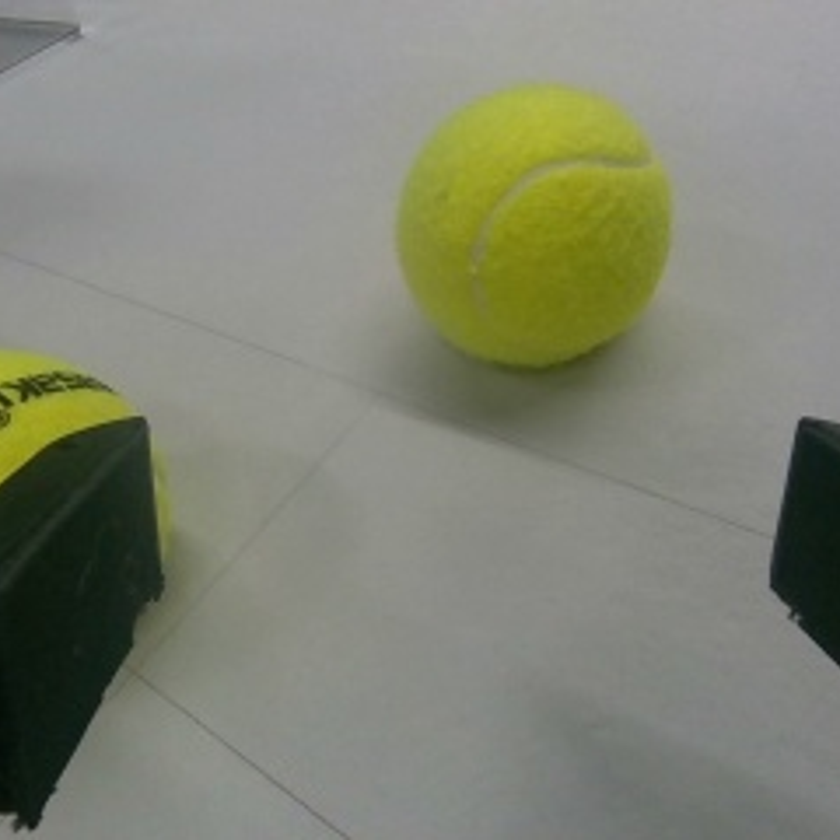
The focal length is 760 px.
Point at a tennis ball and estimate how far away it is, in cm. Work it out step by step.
Pixel: (533, 229)
Edge pixels: (535, 85), (535, 365)
Size in the image = 365 − 85 = 280 px
Actual size ≈ 6.4 cm
Distance = focal length × actual size / size in the image = 760 × 6.4 / 280 = 17.4 cm
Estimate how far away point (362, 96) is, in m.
0.34
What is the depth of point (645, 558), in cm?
16.0
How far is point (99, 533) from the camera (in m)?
0.08
